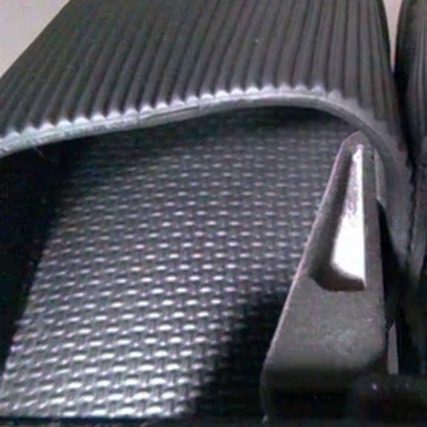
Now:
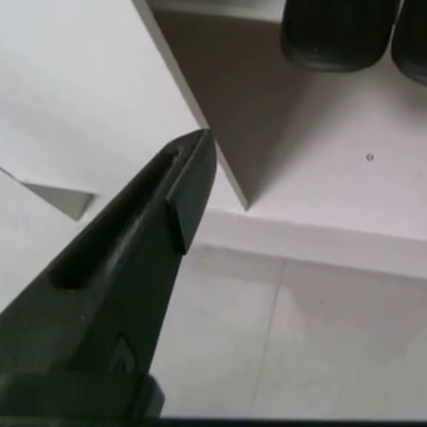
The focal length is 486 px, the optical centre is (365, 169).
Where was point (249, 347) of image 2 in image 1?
out of view
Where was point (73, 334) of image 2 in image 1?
on the gripper
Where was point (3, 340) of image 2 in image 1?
on the gripper
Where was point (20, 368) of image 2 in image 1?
on the gripper
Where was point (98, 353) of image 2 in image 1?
on the gripper
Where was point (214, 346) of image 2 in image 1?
out of view
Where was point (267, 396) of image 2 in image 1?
out of view
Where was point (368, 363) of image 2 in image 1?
out of view
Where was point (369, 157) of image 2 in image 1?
out of view
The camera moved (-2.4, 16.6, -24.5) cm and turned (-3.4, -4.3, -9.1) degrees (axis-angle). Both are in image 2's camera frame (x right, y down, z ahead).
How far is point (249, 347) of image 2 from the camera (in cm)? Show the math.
In image 1: out of view, so can't triangulate
Estimated depth ≈ 49.0 cm
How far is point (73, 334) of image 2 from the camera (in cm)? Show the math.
In image 1: it moves with the camera, so can't triangulate
Estimated depth ≈ 6.6 cm
